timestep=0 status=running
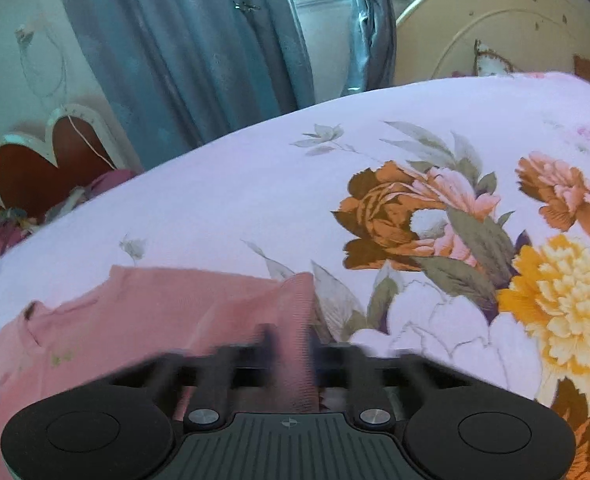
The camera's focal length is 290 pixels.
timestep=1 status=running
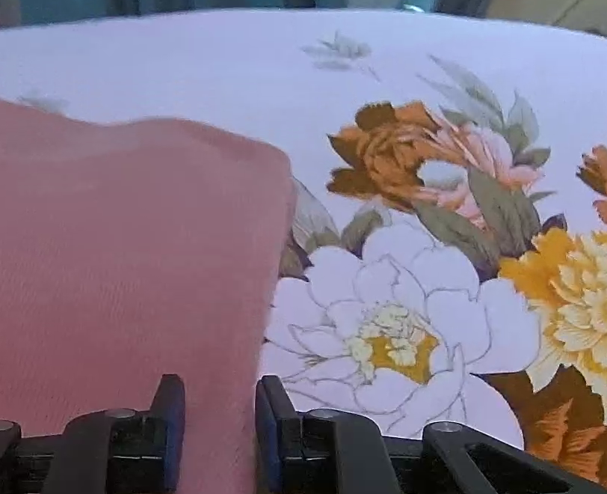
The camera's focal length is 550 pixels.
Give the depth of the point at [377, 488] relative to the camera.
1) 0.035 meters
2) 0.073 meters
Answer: 2
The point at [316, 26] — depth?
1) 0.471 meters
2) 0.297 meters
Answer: 1
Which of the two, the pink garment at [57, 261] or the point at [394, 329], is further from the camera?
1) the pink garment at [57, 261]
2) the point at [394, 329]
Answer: 2
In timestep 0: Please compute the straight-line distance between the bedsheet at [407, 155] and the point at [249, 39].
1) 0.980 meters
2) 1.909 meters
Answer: 1
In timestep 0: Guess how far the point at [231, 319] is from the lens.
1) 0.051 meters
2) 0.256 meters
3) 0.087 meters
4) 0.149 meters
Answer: 4
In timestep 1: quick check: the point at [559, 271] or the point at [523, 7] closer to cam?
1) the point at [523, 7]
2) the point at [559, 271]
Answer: 2
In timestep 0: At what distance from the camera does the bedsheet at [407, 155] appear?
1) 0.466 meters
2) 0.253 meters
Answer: 2
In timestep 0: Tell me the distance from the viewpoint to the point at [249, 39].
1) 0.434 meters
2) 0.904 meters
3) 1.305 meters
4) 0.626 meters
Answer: 2
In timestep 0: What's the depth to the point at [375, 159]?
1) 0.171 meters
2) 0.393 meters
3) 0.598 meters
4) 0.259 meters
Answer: 4
